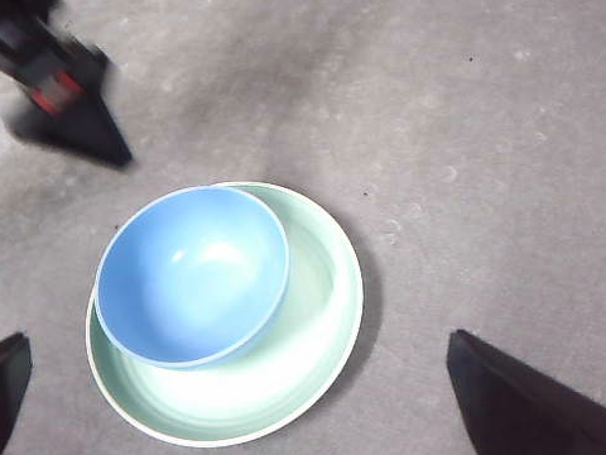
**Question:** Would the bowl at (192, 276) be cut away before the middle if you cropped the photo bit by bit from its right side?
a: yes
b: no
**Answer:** b: no

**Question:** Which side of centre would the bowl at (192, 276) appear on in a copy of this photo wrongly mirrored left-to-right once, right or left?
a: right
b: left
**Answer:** a: right

